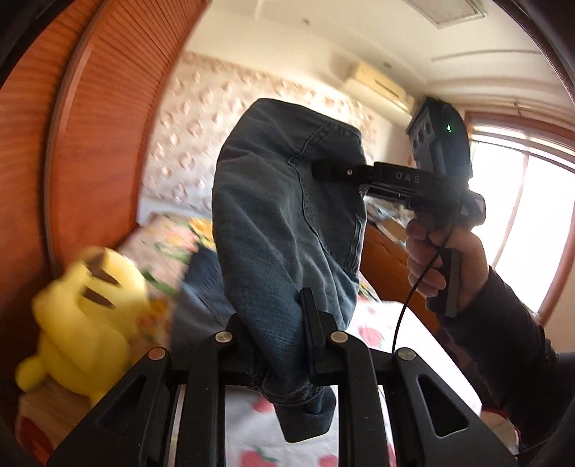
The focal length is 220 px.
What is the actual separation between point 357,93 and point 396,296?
198.9 centimetres

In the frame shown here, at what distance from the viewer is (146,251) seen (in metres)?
0.841

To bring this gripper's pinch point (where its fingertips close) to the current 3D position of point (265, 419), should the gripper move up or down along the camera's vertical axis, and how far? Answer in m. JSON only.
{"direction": "down", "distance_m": 0.209}

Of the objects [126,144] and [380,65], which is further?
[380,65]

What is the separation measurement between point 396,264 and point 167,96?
260.4cm

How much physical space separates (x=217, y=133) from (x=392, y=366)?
2.139 m

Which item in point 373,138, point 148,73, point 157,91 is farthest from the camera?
point 373,138

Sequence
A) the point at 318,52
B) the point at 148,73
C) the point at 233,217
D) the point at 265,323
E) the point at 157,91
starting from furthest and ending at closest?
the point at 318,52 > the point at 157,91 > the point at 148,73 > the point at 233,217 > the point at 265,323

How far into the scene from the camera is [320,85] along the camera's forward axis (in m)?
1.813

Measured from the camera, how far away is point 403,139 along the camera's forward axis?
220.8cm

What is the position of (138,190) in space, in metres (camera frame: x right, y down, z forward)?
(-0.798, -0.278, 1.014)

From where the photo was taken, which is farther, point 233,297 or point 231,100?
point 231,100

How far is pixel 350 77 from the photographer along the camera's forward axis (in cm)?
168.3

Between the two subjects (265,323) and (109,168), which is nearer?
(265,323)

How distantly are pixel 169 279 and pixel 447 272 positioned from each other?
0.836 m

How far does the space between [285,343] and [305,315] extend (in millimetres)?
16

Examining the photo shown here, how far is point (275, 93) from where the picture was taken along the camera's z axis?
177.3cm

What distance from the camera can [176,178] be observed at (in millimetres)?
1896

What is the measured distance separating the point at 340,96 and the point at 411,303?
6.837ft

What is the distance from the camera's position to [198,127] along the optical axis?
1.752 m

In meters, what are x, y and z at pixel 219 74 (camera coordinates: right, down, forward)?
(-0.583, -1.542, 1.566)

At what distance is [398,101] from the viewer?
1.795 meters

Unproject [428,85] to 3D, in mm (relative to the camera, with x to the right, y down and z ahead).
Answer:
(1619, -1724, 1591)

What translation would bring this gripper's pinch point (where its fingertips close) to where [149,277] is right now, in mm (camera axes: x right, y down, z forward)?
(-490, 100, 572)

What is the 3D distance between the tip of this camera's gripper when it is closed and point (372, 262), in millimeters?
2137

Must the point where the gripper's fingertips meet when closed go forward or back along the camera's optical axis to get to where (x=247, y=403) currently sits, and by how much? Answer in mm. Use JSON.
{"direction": "forward", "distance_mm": 116}

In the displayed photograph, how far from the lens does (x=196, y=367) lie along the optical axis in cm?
6.2
